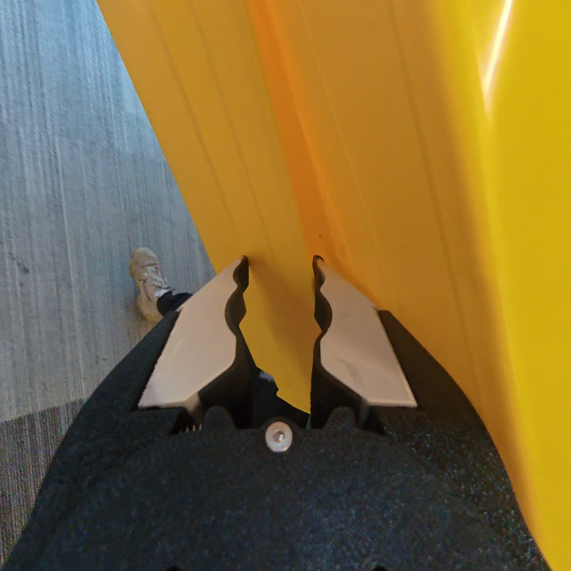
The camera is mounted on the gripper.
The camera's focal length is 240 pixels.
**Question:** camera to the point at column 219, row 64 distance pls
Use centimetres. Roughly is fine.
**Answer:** 11 centimetres

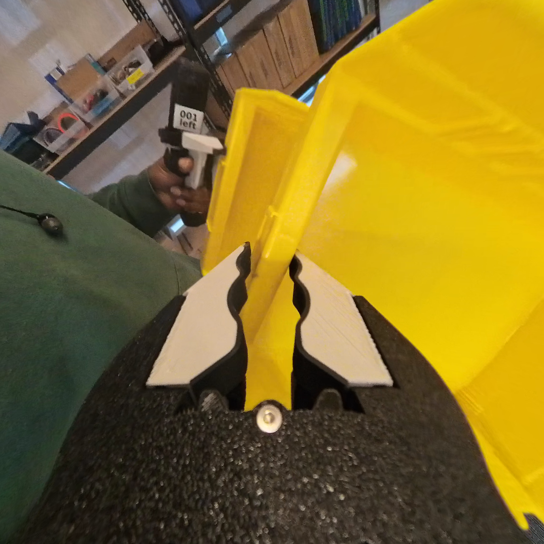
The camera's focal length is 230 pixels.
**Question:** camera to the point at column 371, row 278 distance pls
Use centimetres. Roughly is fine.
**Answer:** 20 centimetres

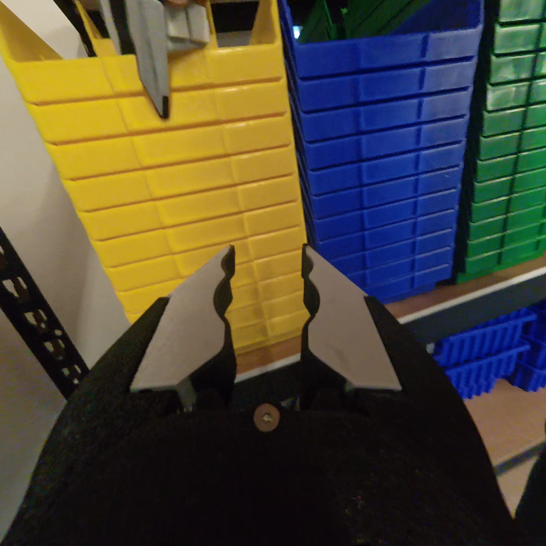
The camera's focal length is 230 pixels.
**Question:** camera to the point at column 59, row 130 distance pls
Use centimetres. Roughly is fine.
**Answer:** 18 centimetres

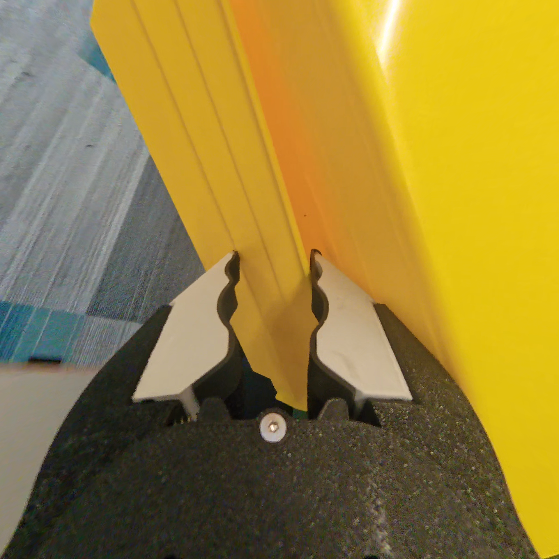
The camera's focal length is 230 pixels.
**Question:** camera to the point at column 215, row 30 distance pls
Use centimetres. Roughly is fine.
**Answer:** 10 centimetres

